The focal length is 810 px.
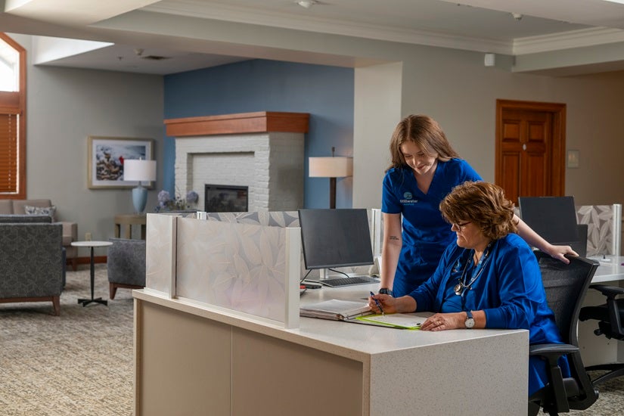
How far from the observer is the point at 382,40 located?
6.91 meters

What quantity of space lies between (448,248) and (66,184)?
8.82 m

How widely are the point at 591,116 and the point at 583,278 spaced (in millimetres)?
5662

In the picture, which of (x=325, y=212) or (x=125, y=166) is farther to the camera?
(x=125, y=166)

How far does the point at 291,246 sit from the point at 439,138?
979mm

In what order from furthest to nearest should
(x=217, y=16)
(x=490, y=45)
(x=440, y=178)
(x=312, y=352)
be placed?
(x=490, y=45) → (x=217, y=16) → (x=440, y=178) → (x=312, y=352)

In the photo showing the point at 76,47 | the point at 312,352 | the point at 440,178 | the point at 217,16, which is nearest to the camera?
the point at 312,352

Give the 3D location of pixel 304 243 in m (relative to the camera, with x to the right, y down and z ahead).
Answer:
(-0.04, 0.18, 4.14)

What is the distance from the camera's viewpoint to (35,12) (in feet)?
17.5

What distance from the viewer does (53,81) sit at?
10828 mm

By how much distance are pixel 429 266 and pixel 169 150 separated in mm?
8674

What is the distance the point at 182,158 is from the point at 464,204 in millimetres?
8351

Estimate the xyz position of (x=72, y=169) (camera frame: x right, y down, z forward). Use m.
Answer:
(-3.25, -0.53, 11.05)

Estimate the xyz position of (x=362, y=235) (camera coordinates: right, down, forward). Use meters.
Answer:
(0.28, 0.15, 4.41)

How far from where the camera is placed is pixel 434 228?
3.39 metres

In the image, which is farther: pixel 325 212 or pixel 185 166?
pixel 185 166

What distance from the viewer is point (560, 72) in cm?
767

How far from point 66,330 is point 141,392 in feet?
10.4

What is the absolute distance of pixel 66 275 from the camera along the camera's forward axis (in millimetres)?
9703

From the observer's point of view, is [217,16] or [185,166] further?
[185,166]

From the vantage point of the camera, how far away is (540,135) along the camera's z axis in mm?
8180

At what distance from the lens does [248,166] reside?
9516 millimetres

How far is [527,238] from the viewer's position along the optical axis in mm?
3131
